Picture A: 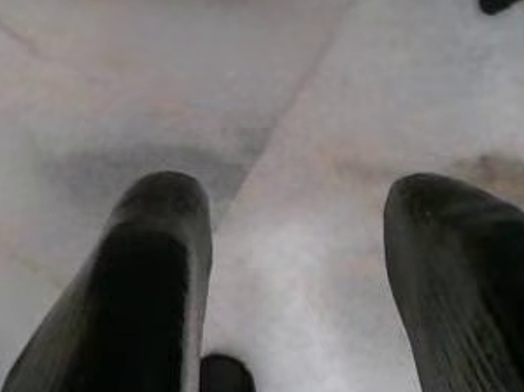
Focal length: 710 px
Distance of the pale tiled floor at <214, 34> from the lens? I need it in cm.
I'd estimate 68.6 centimetres.
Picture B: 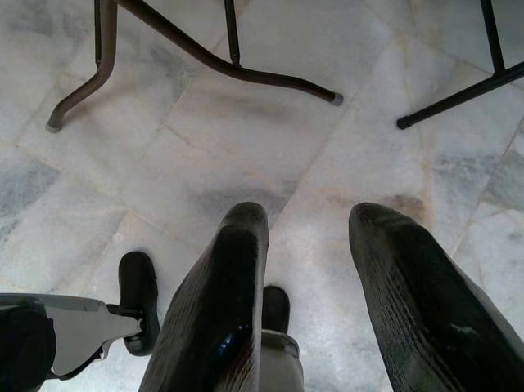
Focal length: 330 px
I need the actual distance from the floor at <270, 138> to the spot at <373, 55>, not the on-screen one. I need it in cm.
Approximately 29.7 centimetres.
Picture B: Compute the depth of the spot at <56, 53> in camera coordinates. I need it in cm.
It's roughly 75.8 centimetres from the lens.
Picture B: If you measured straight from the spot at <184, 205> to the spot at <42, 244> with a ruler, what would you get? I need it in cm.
approx 30.8 centimetres
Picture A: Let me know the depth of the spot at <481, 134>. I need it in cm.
The spot at <481, 134> sits about 68.5 centimetres away.
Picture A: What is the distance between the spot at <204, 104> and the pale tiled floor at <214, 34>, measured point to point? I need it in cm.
It's about 7.2 centimetres.
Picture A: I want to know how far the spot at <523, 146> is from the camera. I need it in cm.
68.6 centimetres or so.
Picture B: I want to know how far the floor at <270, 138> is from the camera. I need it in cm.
Looks like 69.4 centimetres.
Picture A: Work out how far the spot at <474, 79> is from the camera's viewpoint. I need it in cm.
That's 69.1 centimetres.
